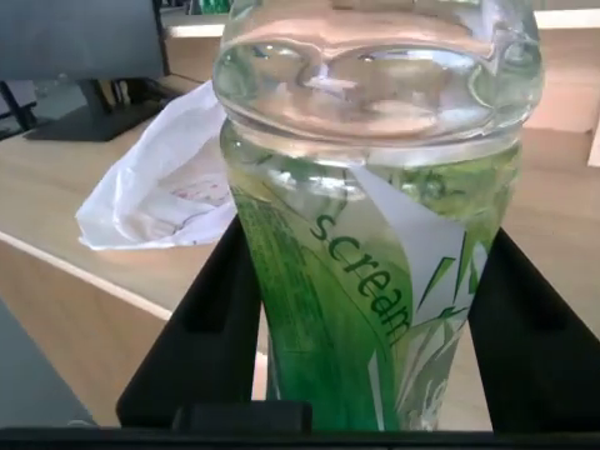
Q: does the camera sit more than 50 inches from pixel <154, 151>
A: no
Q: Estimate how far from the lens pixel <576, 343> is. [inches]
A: about 2.9 inches
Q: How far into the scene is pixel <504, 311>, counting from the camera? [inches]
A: about 3.4 inches
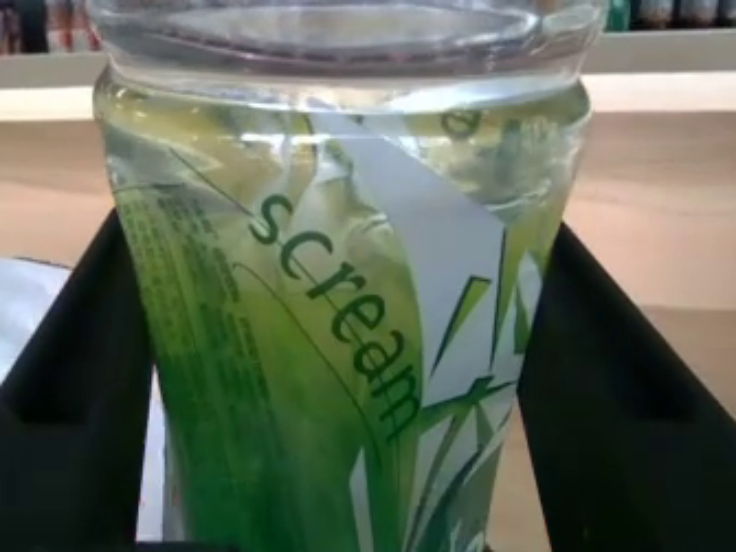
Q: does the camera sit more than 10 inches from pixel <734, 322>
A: yes
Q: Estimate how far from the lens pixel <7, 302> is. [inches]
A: about 14.0 inches
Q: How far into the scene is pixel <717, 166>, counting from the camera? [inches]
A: about 18.1 inches
